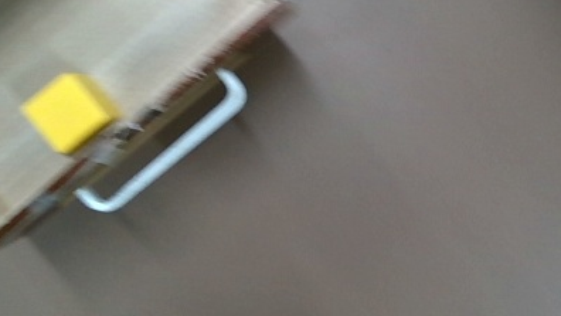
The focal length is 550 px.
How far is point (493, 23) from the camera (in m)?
0.623
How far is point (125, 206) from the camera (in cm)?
61.0
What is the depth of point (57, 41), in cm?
48.6
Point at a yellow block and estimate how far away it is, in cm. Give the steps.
Location: (71, 109)
Edge pixels: (50, 84), (91, 136)
Span in the image = √((91 − 50)² + (136 − 84)²) = 66 px
True span ≈ 5.4 cm
Distance = focal length × true span ÷ span in the image = 550 × 5.4 ÷ 66 = 45.0 cm
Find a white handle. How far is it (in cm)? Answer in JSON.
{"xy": [221, 114], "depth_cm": 47.1}
